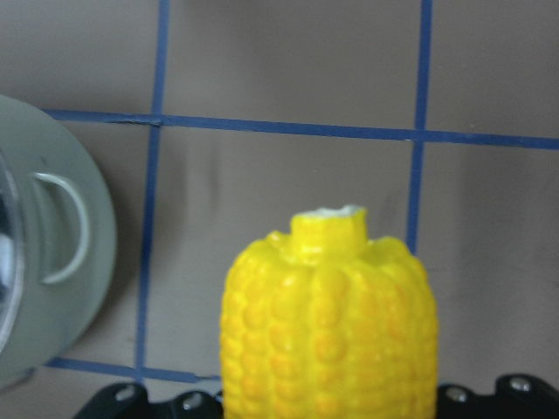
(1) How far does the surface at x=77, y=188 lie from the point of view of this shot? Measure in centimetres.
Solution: 26.2cm
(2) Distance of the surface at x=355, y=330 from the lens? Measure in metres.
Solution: 0.105m
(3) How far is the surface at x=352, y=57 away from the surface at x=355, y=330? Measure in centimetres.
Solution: 31.6cm
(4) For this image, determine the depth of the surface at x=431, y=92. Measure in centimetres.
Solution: 36.1cm
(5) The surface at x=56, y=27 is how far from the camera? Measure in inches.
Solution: 15.3in
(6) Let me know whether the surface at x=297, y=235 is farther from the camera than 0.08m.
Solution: Yes
